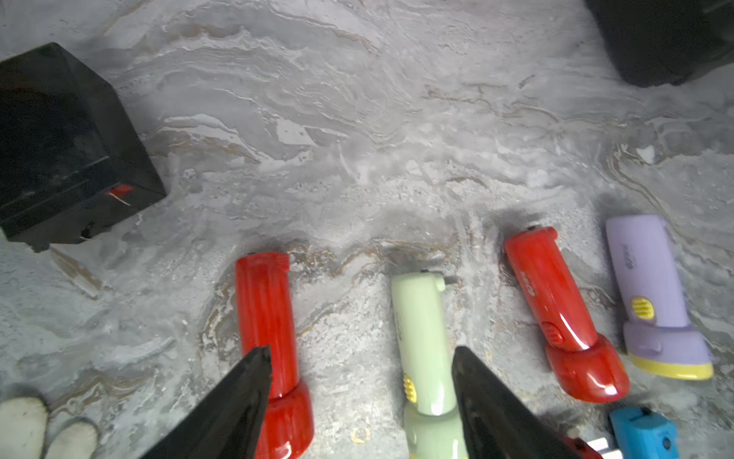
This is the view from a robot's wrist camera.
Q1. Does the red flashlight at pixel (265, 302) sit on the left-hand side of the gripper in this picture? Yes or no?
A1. yes

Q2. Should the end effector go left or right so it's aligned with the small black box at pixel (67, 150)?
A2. left

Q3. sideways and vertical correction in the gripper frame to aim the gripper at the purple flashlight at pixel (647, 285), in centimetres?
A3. 24.3 centimetres to the right, 5.9 centimetres down

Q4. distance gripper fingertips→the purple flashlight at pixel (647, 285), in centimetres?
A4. around 27.2 centimetres

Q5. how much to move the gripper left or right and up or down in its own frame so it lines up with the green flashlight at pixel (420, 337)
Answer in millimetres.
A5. 42 millimetres to the right, 68 millimetres down

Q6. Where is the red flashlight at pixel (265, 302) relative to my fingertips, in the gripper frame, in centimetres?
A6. 6.5 centimetres to the left, 3.9 centimetres down, 6.9 centimetres forward

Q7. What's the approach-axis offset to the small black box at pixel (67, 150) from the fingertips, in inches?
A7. around 3.7 inches

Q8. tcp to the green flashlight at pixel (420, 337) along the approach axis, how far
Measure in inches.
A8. around 2.6 inches

